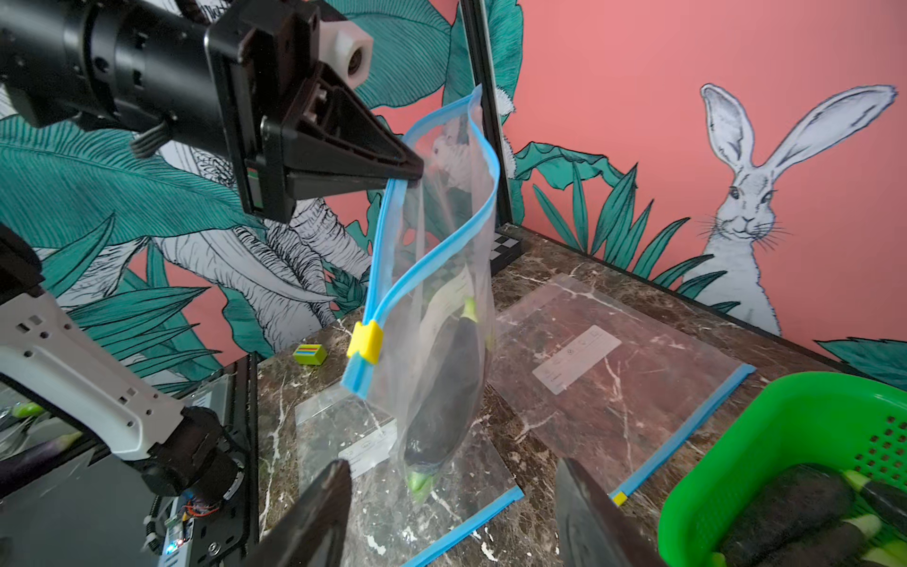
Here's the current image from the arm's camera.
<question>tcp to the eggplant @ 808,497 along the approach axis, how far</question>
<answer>11 cm</answer>
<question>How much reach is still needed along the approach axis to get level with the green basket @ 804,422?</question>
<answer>16 cm</answer>
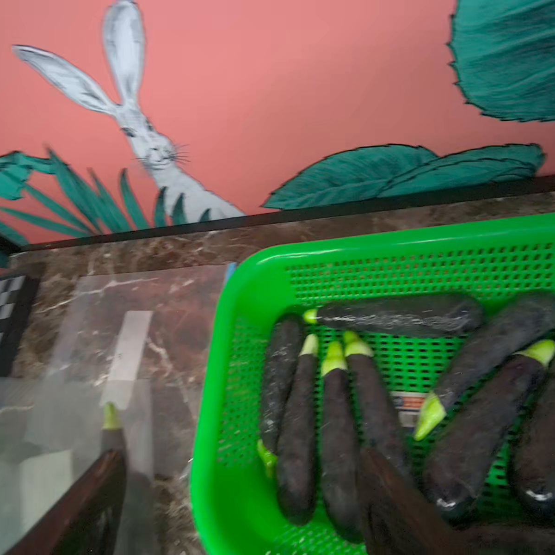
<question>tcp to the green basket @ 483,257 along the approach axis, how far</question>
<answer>19 cm</answer>
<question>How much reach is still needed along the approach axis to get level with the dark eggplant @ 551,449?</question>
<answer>9 cm</answer>
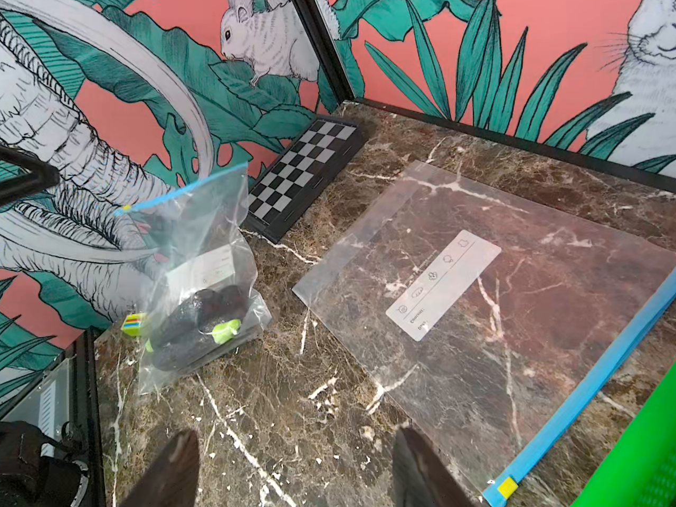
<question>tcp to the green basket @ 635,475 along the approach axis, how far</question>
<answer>6 cm</answer>
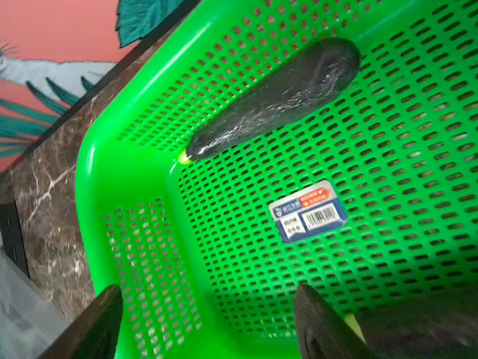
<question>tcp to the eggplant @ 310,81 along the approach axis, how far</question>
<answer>10 cm</answer>
